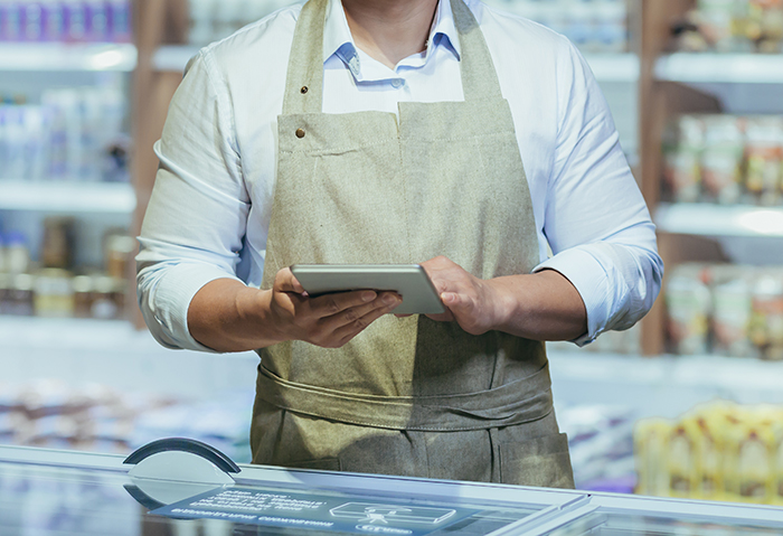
**Question:** Could you tell me the width of the packaged product at column 752, row 455? Tell me briefly.
**Answer:** 0.3 feet

**Question:** the jar on shelf at column 57, row 243 vs the packaged product at column 752, row 455, which is bigger irl
Answer in a sentence.
**Answer:** The packaged product is physically larger.

**Question:** Depth reading at the apron waist tie? Tell me briefly.
**Answer:** About 5.5 feet.

**Question:** which one is more distant the packaged product at column 752, row 455 or the jar on shelf at column 57, row 243
Answer in a sentence.
**Answer:** The jar on shelf sits farther back.

